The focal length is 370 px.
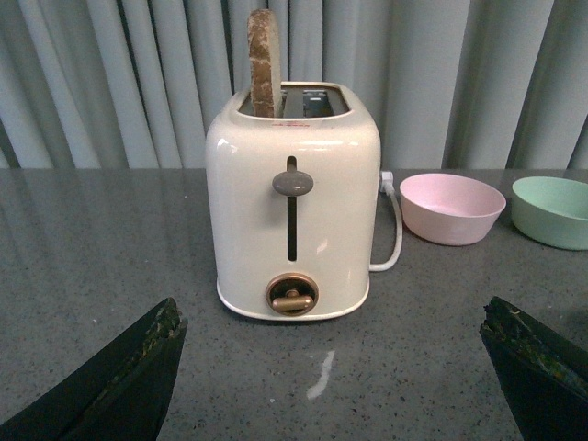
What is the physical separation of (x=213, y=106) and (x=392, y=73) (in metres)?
0.28

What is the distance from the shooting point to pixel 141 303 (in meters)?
0.33

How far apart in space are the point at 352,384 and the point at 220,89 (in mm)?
453

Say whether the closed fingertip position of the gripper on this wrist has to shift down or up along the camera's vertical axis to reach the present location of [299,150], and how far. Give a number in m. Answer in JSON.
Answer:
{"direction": "up", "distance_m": 0.068}

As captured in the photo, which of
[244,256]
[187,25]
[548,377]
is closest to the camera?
[548,377]

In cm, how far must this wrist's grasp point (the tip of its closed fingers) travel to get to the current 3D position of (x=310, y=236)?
14.9

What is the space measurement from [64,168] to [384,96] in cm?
54.7

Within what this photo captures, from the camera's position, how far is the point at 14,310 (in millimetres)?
317

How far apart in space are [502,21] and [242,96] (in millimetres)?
426

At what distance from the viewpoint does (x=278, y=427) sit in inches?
8.95

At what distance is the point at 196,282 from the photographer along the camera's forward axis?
0.35 m

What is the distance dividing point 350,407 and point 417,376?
0.06 m

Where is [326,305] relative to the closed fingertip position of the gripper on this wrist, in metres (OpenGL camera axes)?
(0.016, -0.039, -0.176)

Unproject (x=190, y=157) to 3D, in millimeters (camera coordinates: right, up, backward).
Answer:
(-171, 114, -609)

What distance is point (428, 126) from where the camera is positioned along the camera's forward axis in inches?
23.09

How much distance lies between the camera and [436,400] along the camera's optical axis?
244 millimetres

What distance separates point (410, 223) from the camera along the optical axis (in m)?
0.43

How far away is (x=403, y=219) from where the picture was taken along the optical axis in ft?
1.46

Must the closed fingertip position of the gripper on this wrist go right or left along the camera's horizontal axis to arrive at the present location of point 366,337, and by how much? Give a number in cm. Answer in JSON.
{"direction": "right", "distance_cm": 4.9}

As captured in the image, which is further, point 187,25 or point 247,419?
point 187,25

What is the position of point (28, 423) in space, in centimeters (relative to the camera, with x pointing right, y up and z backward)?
(-4.3, -3.2, -5.9)

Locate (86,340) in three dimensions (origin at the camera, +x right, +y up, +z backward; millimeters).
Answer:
(-165, -91, -289)

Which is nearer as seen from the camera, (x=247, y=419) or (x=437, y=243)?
(x=247, y=419)

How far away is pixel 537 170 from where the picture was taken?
2.062 ft

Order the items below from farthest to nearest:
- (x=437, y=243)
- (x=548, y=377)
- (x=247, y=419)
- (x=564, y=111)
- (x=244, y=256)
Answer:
(x=564, y=111) > (x=437, y=243) > (x=244, y=256) > (x=247, y=419) > (x=548, y=377)

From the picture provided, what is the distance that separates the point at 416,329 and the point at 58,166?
635 millimetres

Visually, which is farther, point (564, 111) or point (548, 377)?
point (564, 111)
